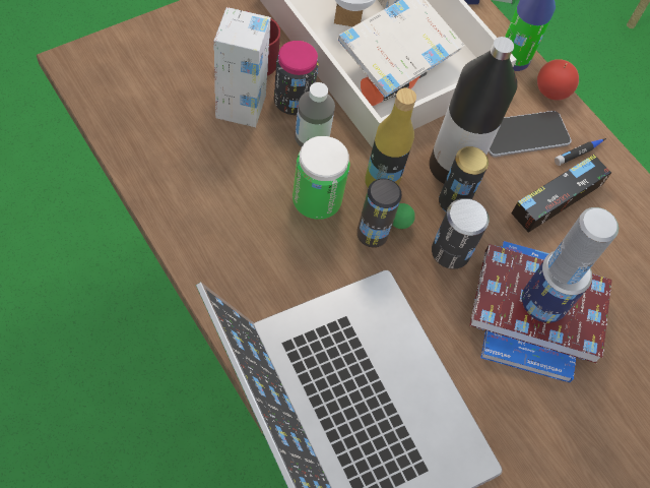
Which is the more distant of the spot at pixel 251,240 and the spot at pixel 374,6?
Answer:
spot at pixel 374,6
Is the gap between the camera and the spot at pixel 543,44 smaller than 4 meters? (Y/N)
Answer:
Y
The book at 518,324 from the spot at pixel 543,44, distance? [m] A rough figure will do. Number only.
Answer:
1.7
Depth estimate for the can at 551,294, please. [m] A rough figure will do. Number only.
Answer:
1.2
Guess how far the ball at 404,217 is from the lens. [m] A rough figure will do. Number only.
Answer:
1.4
